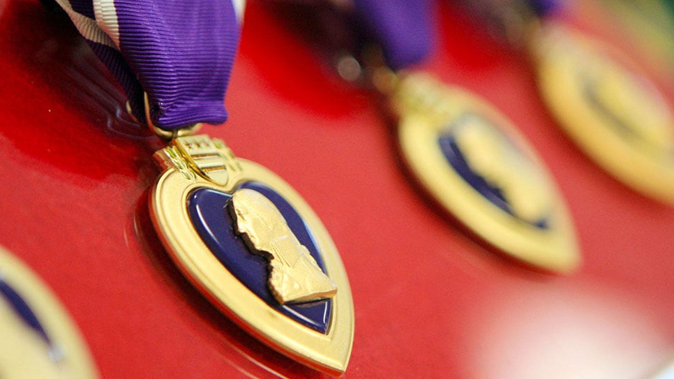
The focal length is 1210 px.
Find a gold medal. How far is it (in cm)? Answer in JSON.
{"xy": [483, 172], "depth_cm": 20.0}
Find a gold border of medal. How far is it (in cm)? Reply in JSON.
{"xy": [229, 283], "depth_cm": 15.4}
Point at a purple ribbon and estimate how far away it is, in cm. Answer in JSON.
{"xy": [152, 6], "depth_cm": 16.9}
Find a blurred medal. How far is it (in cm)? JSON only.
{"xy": [398, 25], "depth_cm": 20.9}
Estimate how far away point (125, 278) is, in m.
0.15
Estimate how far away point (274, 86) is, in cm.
19.6
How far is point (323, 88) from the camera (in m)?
0.20
